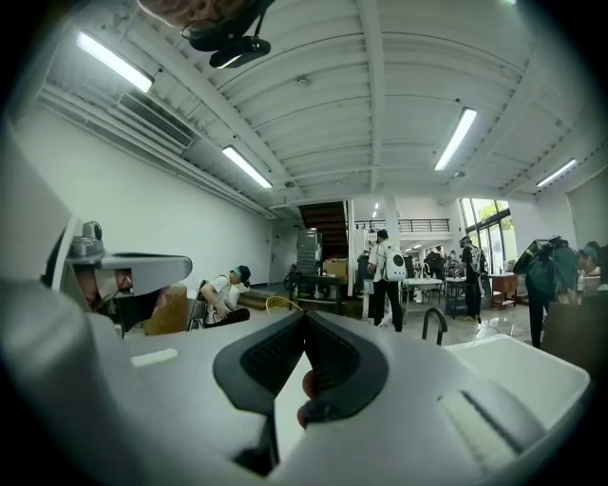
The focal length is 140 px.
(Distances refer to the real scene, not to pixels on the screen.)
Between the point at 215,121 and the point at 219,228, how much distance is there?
2.128m

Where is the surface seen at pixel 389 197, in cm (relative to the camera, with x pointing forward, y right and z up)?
(274.4, 178.1, 91.3)

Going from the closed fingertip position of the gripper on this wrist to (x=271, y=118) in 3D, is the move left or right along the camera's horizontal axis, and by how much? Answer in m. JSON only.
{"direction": "left", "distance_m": 0.443}

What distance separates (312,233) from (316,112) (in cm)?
249.9

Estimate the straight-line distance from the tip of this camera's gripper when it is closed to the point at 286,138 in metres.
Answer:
2.324

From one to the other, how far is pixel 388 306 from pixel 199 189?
4.131 metres

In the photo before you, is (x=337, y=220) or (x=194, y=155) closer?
(x=194, y=155)

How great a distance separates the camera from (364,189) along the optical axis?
292.5 cm

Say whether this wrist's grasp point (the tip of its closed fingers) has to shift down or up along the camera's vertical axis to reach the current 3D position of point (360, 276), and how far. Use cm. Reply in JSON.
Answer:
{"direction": "down", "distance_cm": 73.2}

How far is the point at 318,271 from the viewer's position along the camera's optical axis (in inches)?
115.34

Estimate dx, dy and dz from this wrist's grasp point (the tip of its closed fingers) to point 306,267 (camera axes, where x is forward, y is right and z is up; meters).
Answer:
(3.232, 0.004, -0.576)

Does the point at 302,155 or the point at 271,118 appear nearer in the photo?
the point at 271,118

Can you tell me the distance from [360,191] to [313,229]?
4.568ft

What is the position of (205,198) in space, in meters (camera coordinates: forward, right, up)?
(2.559, -2.095, 0.869)

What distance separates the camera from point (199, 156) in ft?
6.561

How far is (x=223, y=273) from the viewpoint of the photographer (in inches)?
115.39

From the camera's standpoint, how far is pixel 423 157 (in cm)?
179.5

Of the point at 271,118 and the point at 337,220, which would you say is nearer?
the point at 271,118

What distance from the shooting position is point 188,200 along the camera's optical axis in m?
2.210

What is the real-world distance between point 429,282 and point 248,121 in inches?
148.52

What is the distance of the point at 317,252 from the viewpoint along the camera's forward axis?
343.1 cm

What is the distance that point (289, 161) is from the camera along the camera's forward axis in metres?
2.348

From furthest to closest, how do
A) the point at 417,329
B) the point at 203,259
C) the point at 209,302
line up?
the point at 203,259 > the point at 417,329 > the point at 209,302

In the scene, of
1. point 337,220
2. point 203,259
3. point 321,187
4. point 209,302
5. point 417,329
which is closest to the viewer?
point 209,302

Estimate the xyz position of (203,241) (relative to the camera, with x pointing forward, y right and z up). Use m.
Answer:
(2.525, -2.066, -0.020)

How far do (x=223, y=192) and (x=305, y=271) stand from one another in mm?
2516

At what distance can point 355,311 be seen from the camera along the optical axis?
102.35 inches
